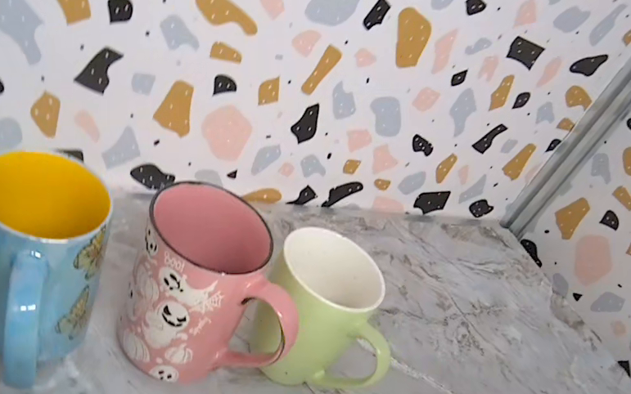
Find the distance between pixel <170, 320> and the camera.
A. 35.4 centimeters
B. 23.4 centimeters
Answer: A. 35.4 centimeters
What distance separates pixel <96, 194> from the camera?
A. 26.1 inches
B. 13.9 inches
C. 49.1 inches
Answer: B. 13.9 inches
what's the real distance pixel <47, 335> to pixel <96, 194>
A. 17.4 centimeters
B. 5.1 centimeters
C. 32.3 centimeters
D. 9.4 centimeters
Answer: D. 9.4 centimeters
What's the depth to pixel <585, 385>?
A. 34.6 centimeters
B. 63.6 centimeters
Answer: B. 63.6 centimeters
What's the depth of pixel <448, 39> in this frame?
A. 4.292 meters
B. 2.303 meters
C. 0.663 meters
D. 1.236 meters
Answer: C. 0.663 meters
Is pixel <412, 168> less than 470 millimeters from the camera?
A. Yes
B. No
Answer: B. No
